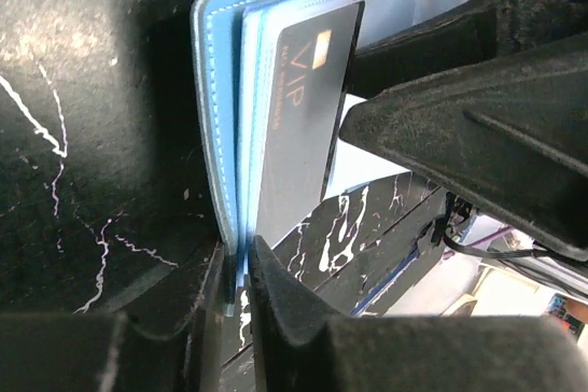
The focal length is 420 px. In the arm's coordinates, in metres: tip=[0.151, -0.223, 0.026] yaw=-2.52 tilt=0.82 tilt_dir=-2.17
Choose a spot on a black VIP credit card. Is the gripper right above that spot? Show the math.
Black VIP credit card: at (315, 46)
Spot straight below the gripper: (210, 222)
Error right in the picture ≈ 0.029 m
Error up in the picture ≈ 0.063 m
Picture right, in the arm's axes = (cos(yaw), sin(yaw)) = (cos(-2.52), sin(-2.52)) = (-0.813, -0.582)
Picture up, in the arm's axes = (-sin(yaw), cos(yaw)) = (0.582, -0.813)
Move = error right * picture right + error up * picture up = 0.029 * (-0.813, -0.582) + 0.063 * (0.582, -0.813) = (0.013, -0.068) m
Target = tip + move = (0.151, -0.223) + (0.013, -0.068) = (0.164, -0.291) m
Length of the move = sqrt(0.013^2 + (-0.068)^2) = 0.069 m
Lined up (within 0.02 m)? 0.069 >= 0.02, so no
